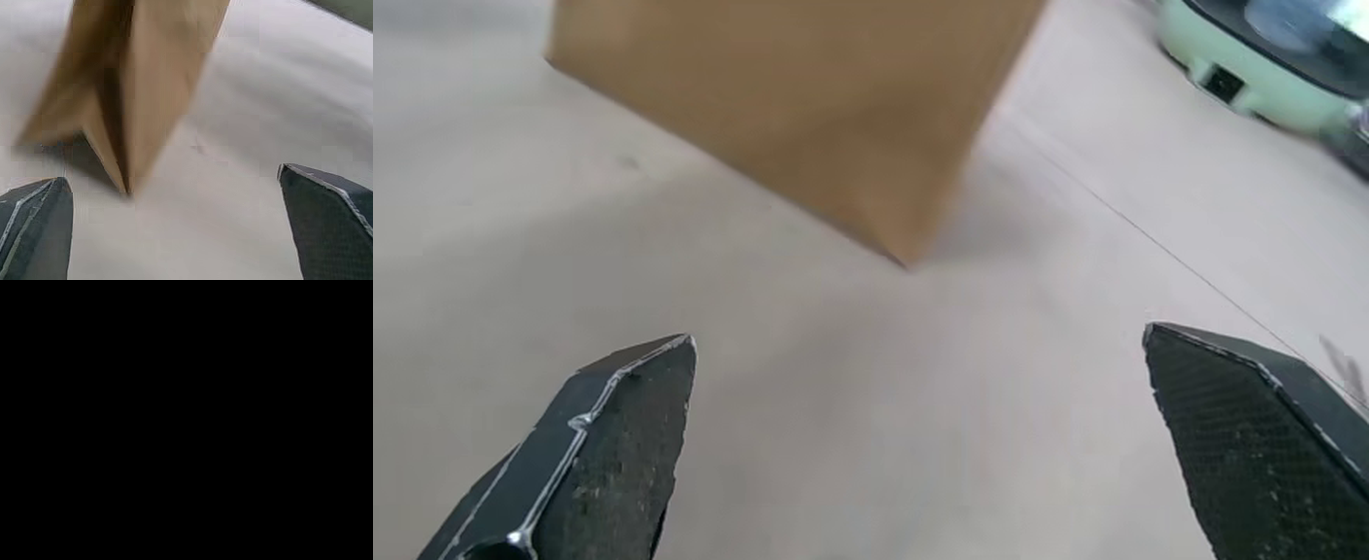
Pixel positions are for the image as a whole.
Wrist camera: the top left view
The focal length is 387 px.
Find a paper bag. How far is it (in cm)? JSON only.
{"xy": [145, 45], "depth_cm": 17.3}
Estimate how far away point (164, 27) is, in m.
0.175
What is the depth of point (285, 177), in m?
0.100
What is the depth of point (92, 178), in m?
0.201
